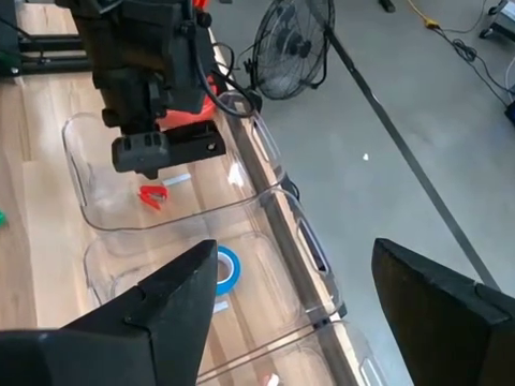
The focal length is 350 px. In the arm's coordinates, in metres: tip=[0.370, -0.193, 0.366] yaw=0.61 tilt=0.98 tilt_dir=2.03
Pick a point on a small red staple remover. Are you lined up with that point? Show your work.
Small red staple remover: at (152, 193)
Spot straight below the gripper: (204, 381)
Offset right in the image ≈ -0.103 m
Offset up in the image ≈ 0.242 m
Image right, in the arm's axes = (cos(yaw), sin(yaw)) = (cos(0.61), sin(0.61)) = (0.820, 0.573)
Image up, in the arm's axes = (-sin(yaw), cos(yaw)) = (-0.573, 0.820)
Move = offset right · image right + offset up · image up = -0.103 · (0.820, 0.573) + 0.242 · (-0.573, 0.820) = (-0.223, 0.139) m
Target = tip + move = (0.370, -0.193) + (-0.223, 0.139) = (0.147, -0.054) m
Length of the move = √((-0.223)² + 0.139²) = 0.263 m
Lined up (within 0.02 m)? 0.263 ≥ 0.02, so no
